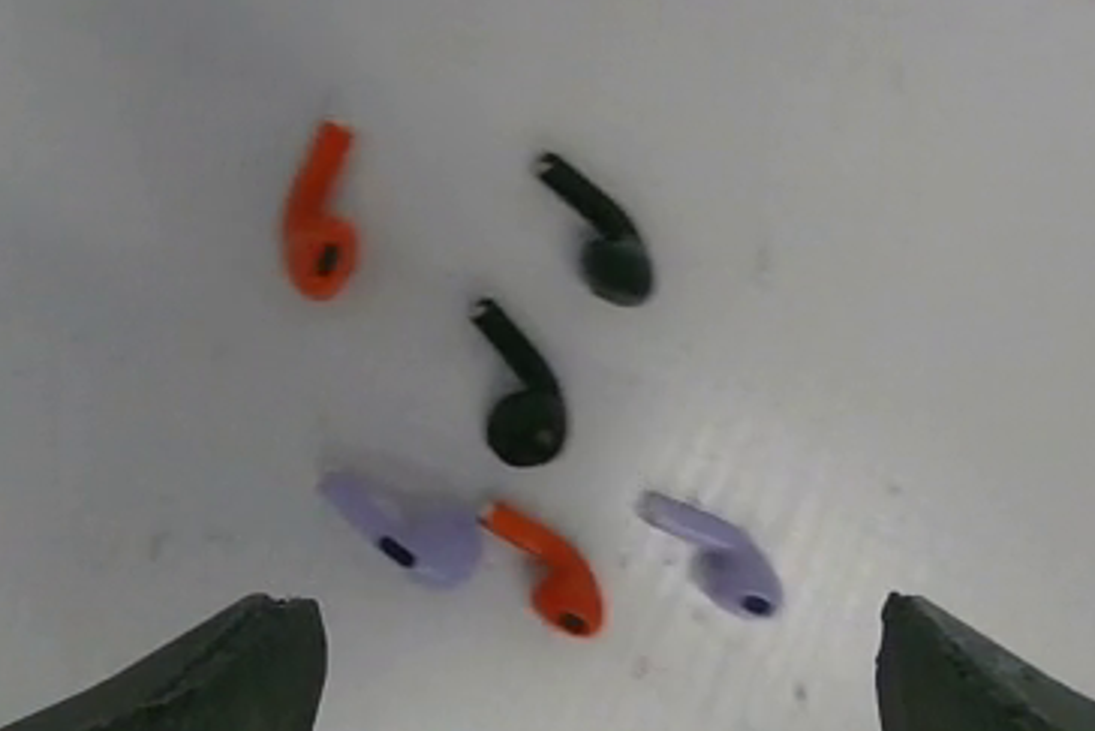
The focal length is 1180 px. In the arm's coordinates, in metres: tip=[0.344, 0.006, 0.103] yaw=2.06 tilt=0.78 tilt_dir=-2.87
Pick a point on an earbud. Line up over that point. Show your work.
Earbud: pixel (732, 570)
Where the gripper would land: (509, 519)
Offset right in the picture ~ 0.044 m
Offset up in the picture ~ -0.011 m
Picture right, in the arm's axes = (cos(yaw), sin(yaw)) = (cos(2.06), sin(2.06)) = (-0.470, 0.883)
Picture up, in the arm's axes = (-sin(yaw), cos(yaw)) = (-0.883, -0.470)
Move = offset right * picture right + offset up * picture up = 0.044 * (-0.470, 0.883) + (-0.011) * (-0.883, -0.470) = (-0.011, 0.044) m
New position = tip + move = (0.344, 0.006) + (-0.011, 0.044) = (0.333, 0.050) m
Distance to move = sqrt((-0.011)**2 + 0.044**2) = 0.045 m
Lined up before the move (within 0.02 m)? 0.045 >= 0.02, so no
